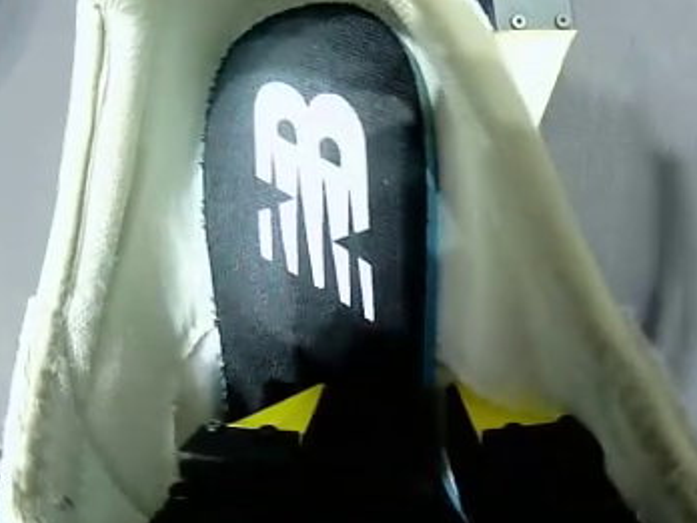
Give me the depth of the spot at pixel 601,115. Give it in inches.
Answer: ~4.4 in
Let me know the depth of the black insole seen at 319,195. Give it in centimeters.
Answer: ~10.7 cm
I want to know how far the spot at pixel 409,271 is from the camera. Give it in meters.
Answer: ~0.106 m
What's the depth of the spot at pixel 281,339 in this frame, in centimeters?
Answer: ~11.4 cm
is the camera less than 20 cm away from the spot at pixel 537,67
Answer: Yep
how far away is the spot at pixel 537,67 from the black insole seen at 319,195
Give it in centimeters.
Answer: ~6.3 cm
